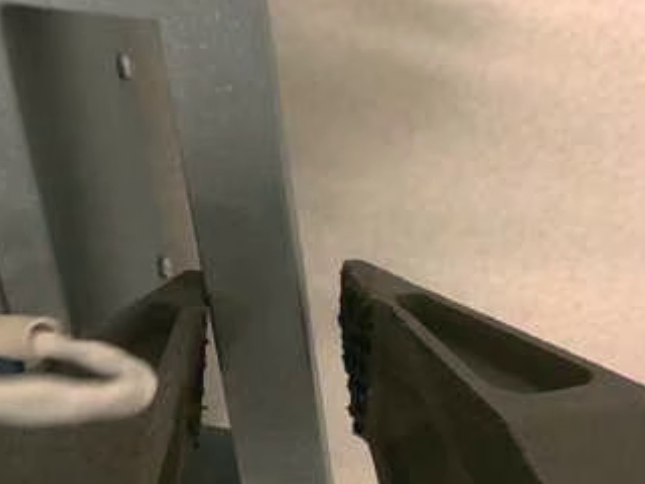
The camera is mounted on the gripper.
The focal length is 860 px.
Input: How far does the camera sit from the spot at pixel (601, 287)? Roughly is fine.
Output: 226 mm
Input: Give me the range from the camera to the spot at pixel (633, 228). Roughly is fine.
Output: 219 mm
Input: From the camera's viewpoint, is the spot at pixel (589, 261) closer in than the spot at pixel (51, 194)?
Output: nope
